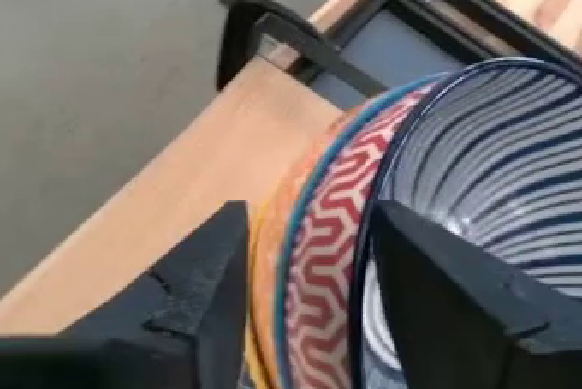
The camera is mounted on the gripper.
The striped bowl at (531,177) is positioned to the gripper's right.
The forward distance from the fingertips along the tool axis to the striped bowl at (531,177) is 2 in.
